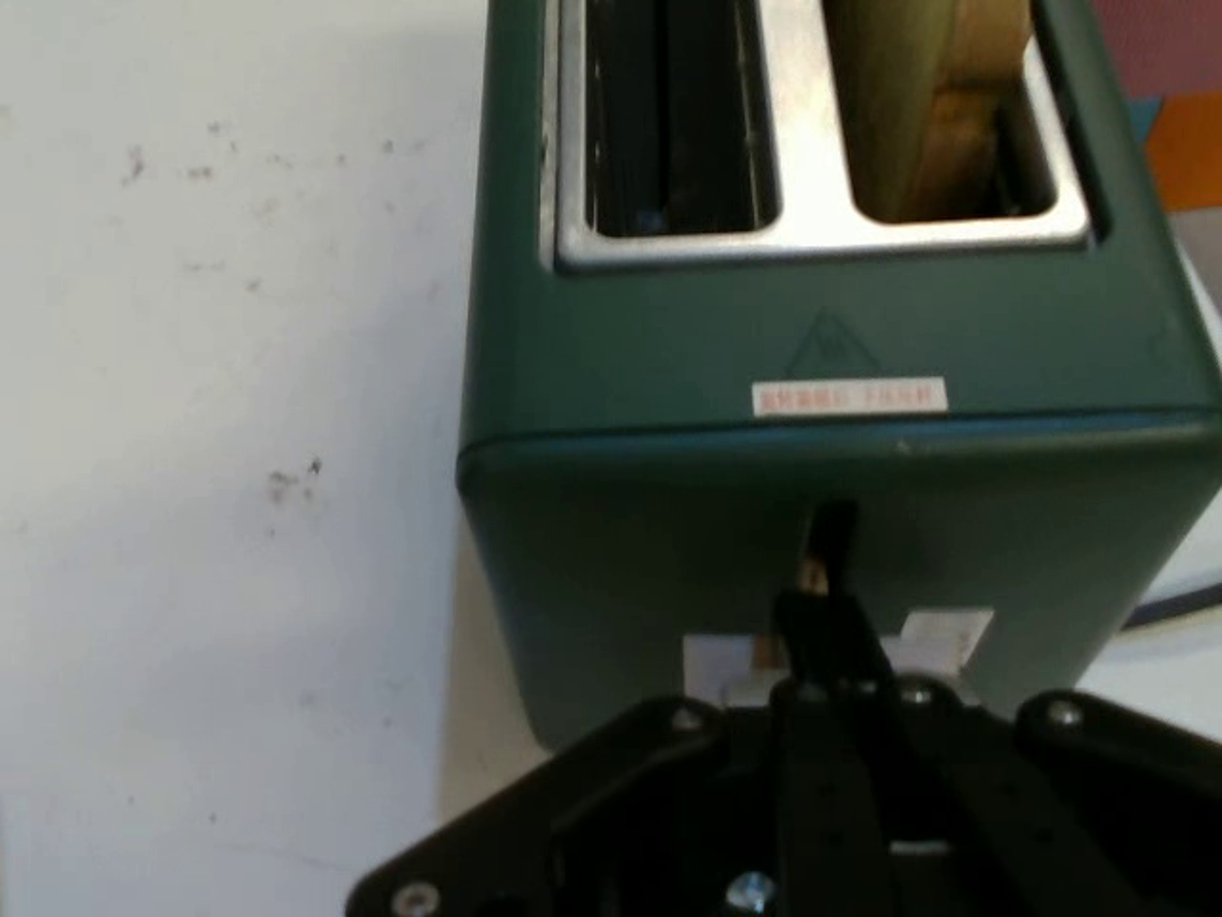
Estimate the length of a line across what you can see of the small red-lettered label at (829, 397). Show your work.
Real span ≈ 3.0 cm
Edges: (752, 400), (945, 394)
Apparent span = √((945 - 752)² + (400 - 394)²) = 193 px
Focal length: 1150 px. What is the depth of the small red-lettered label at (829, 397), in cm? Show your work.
Distance from the camera = focal length × real span / apparent span = 1150 × 3.0 / 193 = 17.9 cm
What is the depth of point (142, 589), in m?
0.347
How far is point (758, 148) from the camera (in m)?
0.220
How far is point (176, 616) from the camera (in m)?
0.341
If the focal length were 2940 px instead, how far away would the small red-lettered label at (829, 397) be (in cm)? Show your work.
Distance from the camera = focal length × real span / apparent span = 2940 × 3.0 / 193 = 45.7 cm
